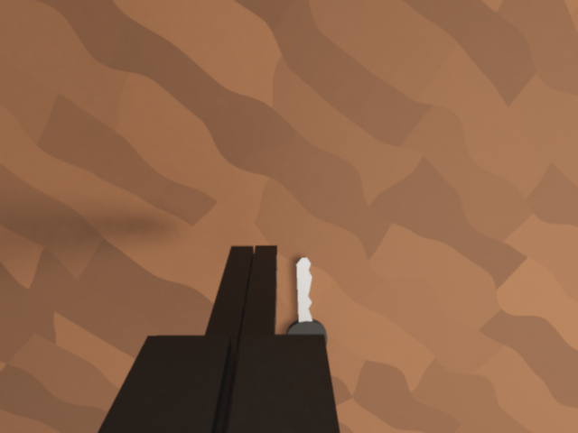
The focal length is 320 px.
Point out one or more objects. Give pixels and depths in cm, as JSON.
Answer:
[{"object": "key", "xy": [304, 304], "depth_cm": 15.3}]

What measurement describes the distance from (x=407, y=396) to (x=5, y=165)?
222mm

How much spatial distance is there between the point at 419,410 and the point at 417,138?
145 mm

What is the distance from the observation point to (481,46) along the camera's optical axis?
13.2 cm

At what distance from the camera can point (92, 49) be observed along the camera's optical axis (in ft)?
0.417

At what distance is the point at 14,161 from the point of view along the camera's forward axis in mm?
136

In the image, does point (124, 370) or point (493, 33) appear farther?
point (124, 370)

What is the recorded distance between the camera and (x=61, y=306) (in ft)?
0.497

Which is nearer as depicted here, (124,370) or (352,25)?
(352,25)

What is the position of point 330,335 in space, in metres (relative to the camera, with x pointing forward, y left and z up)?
(0.160, -0.021, -0.060)

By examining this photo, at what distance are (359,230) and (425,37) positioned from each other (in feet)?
0.280

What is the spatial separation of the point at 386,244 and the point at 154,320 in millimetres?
118

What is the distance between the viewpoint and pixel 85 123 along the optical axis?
0.133m

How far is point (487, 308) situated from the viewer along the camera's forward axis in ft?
0.525

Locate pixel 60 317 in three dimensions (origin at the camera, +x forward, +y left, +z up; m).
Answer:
(0.153, 0.110, -0.049)

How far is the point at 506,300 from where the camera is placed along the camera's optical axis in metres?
0.159

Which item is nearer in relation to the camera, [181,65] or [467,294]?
[181,65]

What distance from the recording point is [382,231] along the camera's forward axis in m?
0.149
